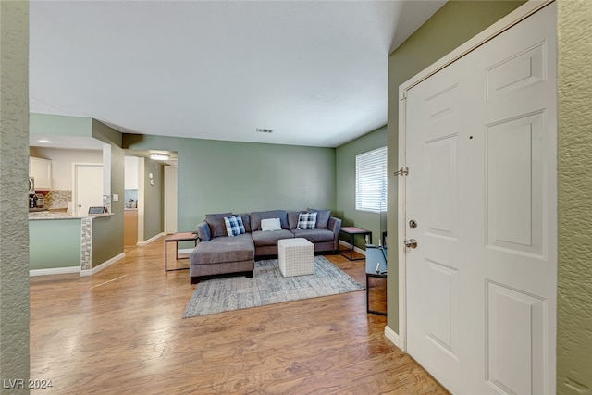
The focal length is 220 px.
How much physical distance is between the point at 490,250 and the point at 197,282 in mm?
3298

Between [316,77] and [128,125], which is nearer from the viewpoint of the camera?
[316,77]

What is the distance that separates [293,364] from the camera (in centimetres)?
164

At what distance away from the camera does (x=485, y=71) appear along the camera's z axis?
3.92 feet

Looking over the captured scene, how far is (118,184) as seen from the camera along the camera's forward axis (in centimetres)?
415

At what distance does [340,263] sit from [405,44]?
3362 millimetres

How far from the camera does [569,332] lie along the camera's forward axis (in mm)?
557

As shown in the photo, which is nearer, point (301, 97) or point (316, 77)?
point (316, 77)

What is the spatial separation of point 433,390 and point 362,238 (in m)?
3.35

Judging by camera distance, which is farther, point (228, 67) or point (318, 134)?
point (318, 134)

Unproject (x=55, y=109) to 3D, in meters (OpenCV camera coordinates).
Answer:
(-3.44, -1.25, 3.11)

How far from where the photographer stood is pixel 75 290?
2895mm

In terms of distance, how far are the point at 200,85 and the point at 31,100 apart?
2.32m

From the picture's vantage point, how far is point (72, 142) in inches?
150

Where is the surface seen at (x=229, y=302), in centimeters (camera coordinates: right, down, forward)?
(-78, 123, 257)

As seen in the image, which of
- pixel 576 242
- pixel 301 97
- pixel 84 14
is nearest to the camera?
pixel 576 242

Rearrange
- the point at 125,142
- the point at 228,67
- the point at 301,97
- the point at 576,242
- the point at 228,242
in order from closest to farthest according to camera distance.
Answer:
the point at 576,242 → the point at 228,67 → the point at 301,97 → the point at 228,242 → the point at 125,142

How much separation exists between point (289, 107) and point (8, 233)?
2.95 meters

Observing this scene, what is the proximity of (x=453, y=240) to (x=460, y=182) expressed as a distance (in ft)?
1.18

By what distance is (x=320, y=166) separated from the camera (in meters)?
5.63

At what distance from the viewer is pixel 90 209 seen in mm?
3770

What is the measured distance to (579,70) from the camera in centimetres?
55

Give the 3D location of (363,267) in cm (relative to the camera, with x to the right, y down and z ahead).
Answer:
(119, 123, 380)
